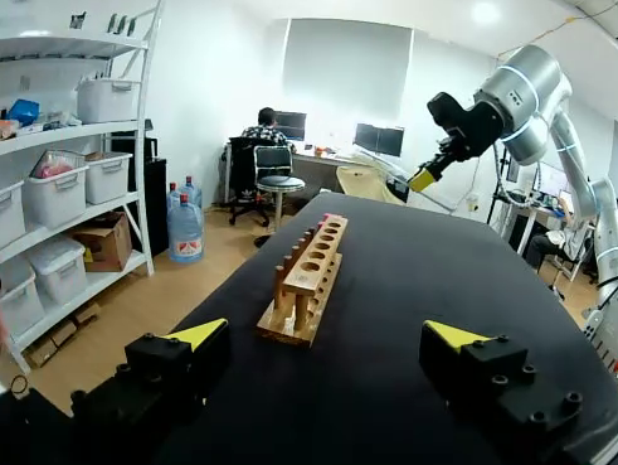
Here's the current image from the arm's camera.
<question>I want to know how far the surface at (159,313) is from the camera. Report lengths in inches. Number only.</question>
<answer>50.4</answer>
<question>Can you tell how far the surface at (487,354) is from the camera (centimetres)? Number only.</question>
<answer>6.0</answer>
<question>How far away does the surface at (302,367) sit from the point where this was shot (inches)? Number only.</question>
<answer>10.3</answer>
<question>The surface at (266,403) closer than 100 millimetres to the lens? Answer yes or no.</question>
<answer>No</answer>
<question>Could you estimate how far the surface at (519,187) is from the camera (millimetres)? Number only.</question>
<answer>2103</answer>
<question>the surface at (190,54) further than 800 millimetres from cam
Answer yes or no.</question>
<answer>Yes</answer>
